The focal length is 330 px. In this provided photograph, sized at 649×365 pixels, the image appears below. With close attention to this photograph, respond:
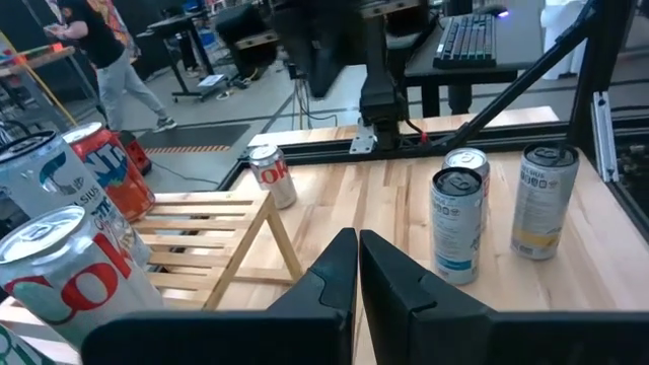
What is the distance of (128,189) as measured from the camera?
0.413m

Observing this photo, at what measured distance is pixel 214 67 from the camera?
186.59 inches

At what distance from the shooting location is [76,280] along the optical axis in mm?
212

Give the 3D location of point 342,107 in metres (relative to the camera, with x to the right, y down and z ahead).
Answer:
(0.136, -0.707, 2.990)

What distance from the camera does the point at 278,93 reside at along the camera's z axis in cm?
389.3

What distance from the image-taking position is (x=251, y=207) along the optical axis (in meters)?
0.400

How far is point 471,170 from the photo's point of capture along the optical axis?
381mm

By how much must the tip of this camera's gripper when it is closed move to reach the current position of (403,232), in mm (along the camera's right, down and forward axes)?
(115, 58, 433)

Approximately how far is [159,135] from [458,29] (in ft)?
11.079

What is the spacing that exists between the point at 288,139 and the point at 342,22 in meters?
0.646

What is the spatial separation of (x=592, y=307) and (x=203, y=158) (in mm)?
2934

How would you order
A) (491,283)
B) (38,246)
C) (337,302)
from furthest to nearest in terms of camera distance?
(491,283) > (38,246) > (337,302)

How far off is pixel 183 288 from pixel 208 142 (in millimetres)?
3087

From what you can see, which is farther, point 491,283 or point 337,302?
point 491,283

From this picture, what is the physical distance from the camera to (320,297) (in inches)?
2.44

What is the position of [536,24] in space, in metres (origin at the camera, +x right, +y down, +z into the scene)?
(0.682, -0.523, 1.057)

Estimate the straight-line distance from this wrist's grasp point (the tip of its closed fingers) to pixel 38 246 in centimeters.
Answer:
21.4

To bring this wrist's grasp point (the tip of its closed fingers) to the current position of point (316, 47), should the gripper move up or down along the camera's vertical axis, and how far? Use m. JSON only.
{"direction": "up", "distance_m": 0.131}

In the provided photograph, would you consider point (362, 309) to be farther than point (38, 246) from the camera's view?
Yes

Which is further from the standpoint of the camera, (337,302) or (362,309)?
(362,309)

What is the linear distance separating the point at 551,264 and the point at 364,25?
0.390 m

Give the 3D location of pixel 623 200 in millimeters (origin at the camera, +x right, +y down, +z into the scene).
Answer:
(450, 22, 494)

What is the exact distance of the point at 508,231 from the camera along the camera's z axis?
0.494 metres

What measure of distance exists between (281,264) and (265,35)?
0.364 m

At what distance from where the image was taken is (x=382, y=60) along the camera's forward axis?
2.024 feet

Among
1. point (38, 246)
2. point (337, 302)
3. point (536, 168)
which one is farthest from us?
point (536, 168)

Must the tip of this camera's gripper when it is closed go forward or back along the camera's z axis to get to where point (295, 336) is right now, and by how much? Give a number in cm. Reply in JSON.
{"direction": "back", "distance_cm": 7.5}
